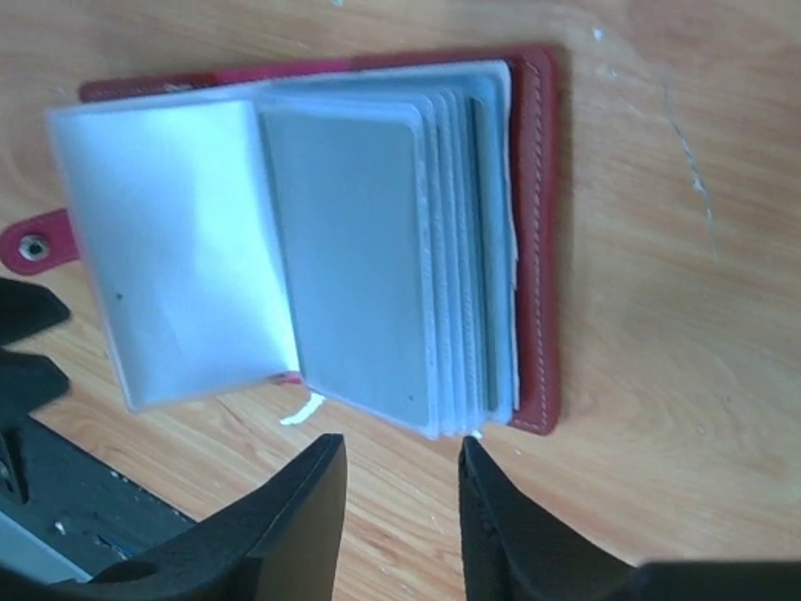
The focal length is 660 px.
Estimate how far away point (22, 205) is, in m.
0.283
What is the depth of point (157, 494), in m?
0.344
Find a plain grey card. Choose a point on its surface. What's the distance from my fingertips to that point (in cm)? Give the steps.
Where the fingertips would meet: at (396, 452), depth ≈ 14.9 cm
Plain grey card: at (345, 146), depth ≈ 16.6 cm
Ahead = object depth - fingertip depth = 16.6 - 14.9 = 1.7 cm
Right of the fingertips ≈ -1.4 cm
Down from the fingertips ≈ -7.4 cm
Total distance = sqrt(ahead^2 + right^2 + down^2) = sqrt(1.7^2 + (-1.4)^2 + (-7.4)^2) = 7.7 cm
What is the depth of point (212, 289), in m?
0.212
